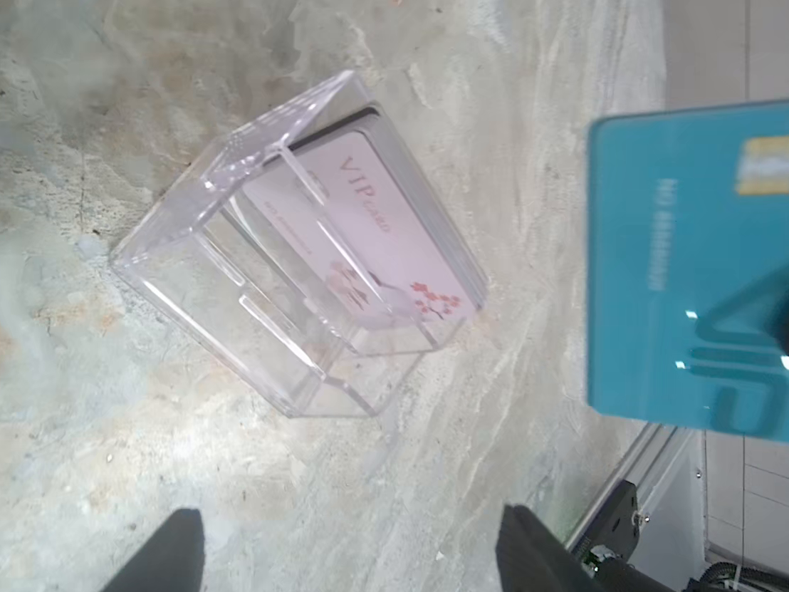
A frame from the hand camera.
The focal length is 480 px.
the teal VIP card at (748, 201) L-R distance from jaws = Right: 9.0 centimetres
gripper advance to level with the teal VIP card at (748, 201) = 3.7 centimetres
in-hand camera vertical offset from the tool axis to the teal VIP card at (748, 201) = Up: 5.0 centimetres
